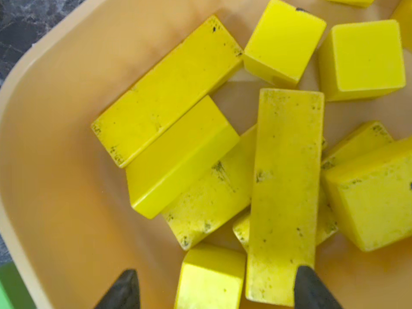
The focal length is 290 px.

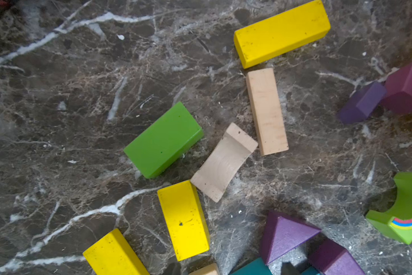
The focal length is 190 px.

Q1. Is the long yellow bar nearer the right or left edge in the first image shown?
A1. right

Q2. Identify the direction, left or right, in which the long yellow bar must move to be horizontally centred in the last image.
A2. left

